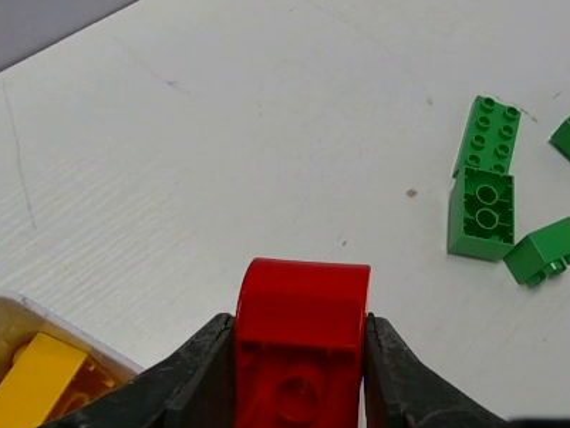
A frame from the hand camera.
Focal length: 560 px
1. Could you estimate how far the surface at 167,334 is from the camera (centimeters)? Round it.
28 cm.
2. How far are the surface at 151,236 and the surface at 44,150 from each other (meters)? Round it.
0.08 m.
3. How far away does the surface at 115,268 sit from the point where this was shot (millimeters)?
296 mm.
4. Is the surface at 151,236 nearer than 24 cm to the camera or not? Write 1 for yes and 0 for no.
0
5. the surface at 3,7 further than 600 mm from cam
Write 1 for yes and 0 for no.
0
